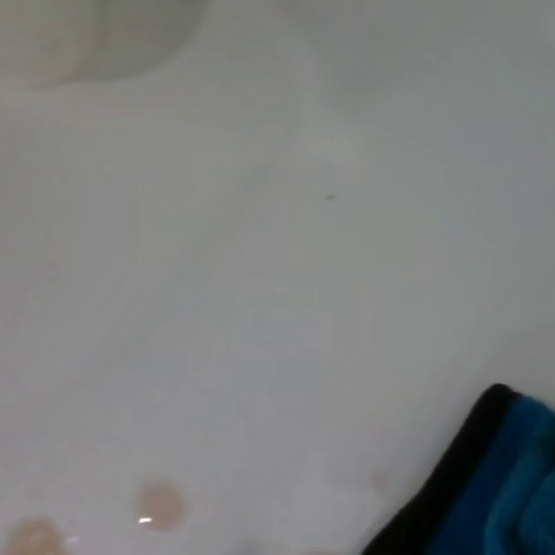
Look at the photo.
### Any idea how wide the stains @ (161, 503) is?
1.4 cm

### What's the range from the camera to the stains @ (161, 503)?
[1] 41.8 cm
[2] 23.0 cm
[2]

